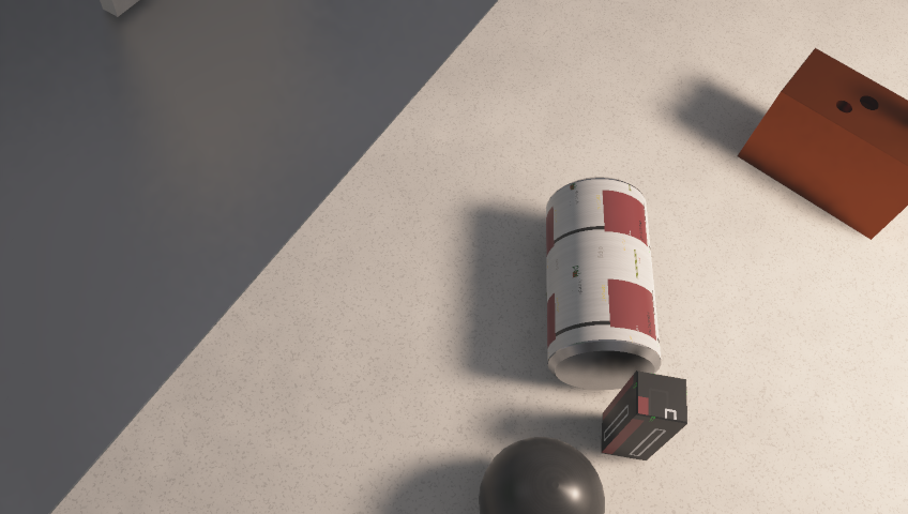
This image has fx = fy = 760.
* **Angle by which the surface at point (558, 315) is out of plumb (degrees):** 23
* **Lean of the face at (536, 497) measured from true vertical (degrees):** 69
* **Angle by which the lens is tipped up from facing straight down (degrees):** 32
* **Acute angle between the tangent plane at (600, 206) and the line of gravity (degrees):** 78
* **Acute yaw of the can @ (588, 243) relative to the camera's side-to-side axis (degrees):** 87
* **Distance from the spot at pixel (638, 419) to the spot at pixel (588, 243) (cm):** 11
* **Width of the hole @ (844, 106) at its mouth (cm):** 1
